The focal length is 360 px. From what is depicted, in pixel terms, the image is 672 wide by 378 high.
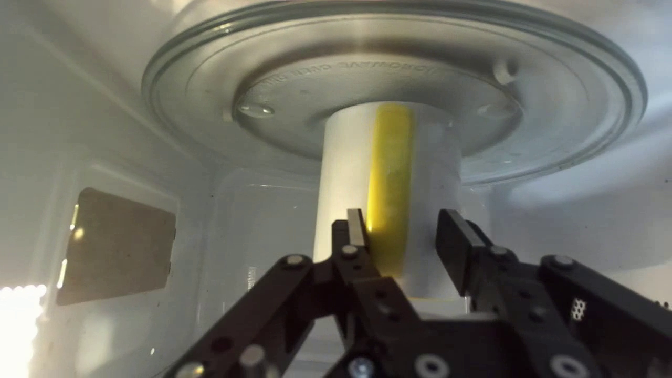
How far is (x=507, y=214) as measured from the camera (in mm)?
327

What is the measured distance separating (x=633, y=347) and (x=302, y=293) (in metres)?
0.090

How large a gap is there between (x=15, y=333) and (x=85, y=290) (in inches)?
1.53

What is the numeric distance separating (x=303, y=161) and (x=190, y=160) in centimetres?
9.3

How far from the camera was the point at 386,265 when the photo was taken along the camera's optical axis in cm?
16.5

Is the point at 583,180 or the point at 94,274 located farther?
the point at 583,180

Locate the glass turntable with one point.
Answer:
(575,100)

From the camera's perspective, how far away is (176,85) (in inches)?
7.16

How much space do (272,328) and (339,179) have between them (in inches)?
4.22

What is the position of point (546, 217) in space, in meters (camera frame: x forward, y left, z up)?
(0.284, -0.171, -0.023)

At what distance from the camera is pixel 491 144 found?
239 millimetres

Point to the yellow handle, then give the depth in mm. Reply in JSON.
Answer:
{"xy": [391, 189], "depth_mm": 169}

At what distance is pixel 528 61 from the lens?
0.146m

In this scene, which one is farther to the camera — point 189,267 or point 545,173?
point 189,267

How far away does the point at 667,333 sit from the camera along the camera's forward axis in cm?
8.6

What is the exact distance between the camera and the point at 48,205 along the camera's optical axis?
0.147 metres

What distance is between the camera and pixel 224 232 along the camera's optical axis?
35.8 centimetres

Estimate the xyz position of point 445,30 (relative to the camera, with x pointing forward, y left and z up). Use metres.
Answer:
(0.134, -0.043, 0.059)

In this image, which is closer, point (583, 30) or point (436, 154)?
point (583, 30)
